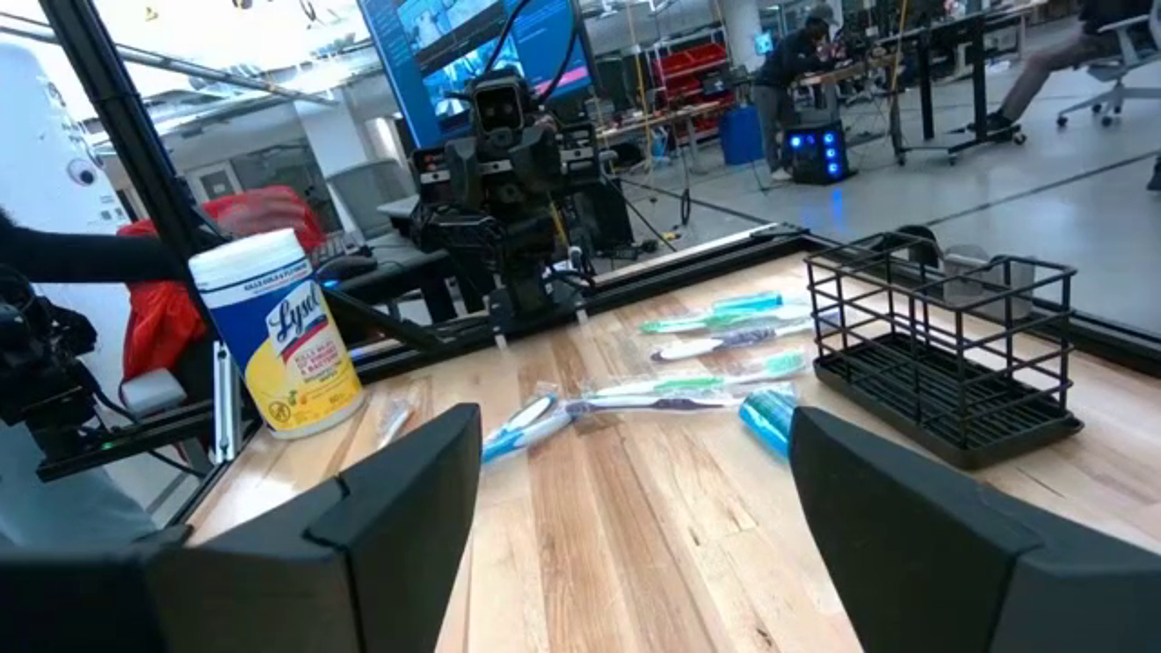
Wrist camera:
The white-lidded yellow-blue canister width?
roughly 0.107 m
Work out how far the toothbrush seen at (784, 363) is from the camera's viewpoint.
roughly 0.504 m
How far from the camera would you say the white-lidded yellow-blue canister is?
roughly 0.589 m
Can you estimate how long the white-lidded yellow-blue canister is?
roughly 0.215 m
